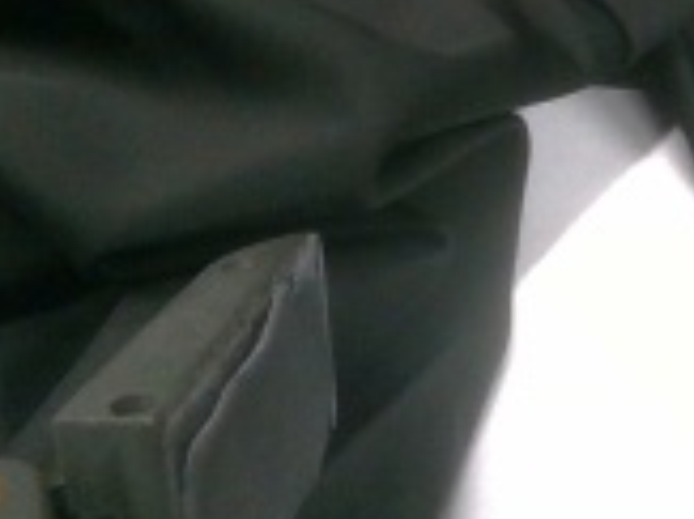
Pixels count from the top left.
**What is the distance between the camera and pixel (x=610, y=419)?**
155 millimeters.

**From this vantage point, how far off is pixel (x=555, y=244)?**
173 millimeters.

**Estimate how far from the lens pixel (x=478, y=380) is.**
156 millimeters.

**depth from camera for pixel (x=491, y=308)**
161 millimeters.

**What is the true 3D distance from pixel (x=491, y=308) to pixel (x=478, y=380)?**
13 millimeters.

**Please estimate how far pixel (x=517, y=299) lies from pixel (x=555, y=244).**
15 millimeters.

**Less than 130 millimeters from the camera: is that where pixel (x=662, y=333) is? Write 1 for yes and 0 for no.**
0

